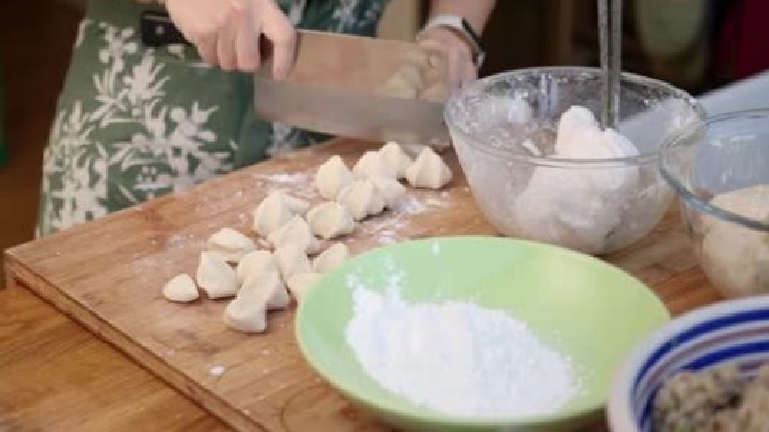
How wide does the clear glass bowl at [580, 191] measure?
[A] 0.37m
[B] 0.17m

[B]

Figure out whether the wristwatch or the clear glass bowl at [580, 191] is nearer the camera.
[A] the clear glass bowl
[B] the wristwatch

[A]

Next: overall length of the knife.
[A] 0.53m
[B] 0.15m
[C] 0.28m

[C]

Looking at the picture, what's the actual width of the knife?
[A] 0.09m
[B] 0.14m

[A]

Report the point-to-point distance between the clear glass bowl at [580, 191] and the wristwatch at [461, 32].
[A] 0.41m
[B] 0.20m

[A]

